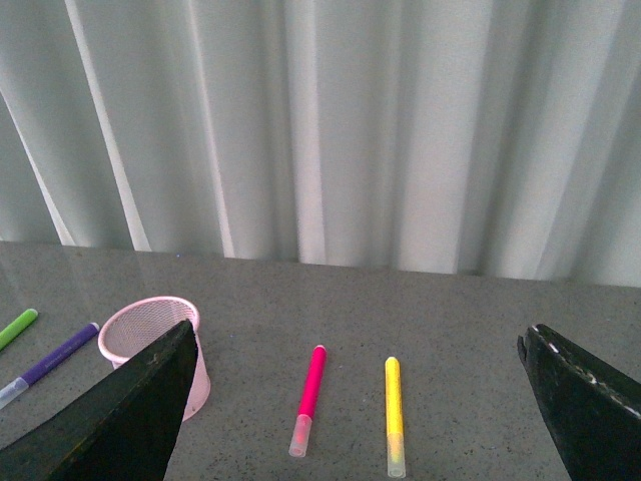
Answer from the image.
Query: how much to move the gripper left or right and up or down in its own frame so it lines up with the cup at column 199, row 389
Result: The in-plane displacement from the gripper axis to the cup at column 199, row 389 amounts to 13.3 centimeters to the left and 26.3 centimeters down.
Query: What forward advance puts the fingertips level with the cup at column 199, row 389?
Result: Something like 20.3 centimeters.
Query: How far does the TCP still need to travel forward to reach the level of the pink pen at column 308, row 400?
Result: 19.7 centimeters in the pointing direction.
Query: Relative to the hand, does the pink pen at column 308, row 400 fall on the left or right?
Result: Confirmed: left.
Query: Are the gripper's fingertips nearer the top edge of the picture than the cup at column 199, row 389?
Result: Yes.
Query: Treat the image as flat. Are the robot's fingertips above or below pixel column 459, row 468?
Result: The robot's fingertips appear above pixel column 459, row 468 in the image.
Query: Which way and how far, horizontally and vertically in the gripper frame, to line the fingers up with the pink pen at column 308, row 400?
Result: Move 2.0 centimeters to the left and 27.1 centimeters down.
